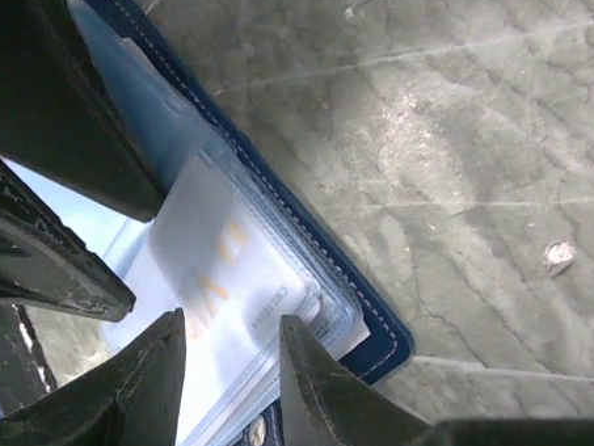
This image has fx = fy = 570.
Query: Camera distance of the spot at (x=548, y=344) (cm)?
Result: Estimated at 13.1 cm.
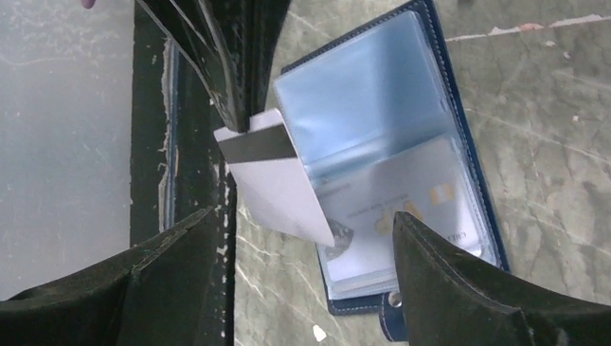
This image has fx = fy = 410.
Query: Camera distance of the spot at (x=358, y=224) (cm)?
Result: Estimated at 22.3 cm.
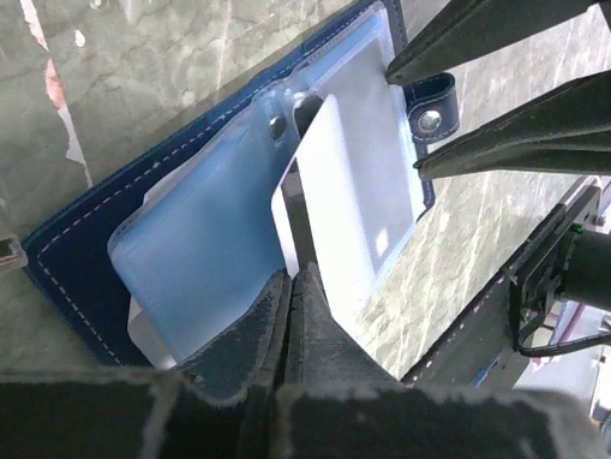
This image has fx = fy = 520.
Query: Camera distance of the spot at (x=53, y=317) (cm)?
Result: Estimated at 12.5 cm.
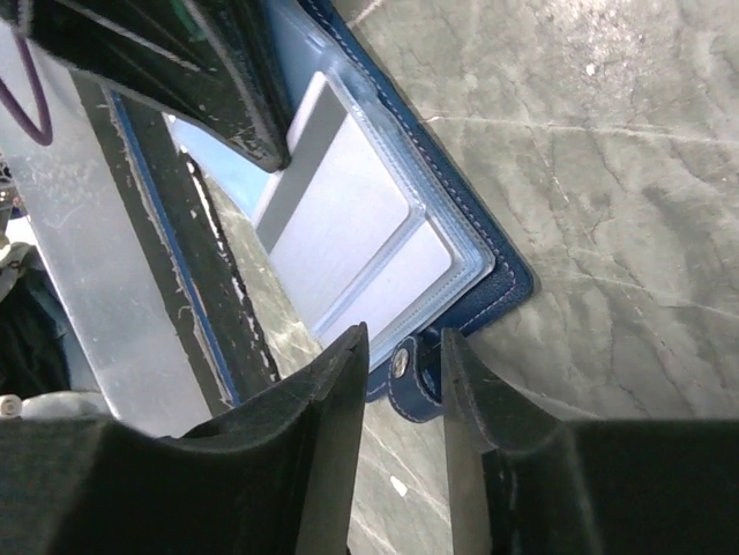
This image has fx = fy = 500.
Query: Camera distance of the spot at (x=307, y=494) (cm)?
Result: Estimated at 7.3 cm.
